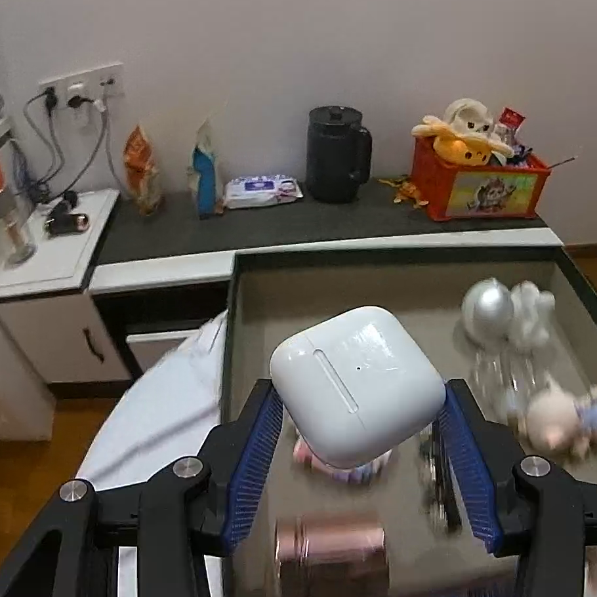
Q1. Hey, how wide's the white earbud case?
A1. Roughly 4.3 centimeters.

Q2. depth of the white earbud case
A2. Roughly 11.2 centimeters.

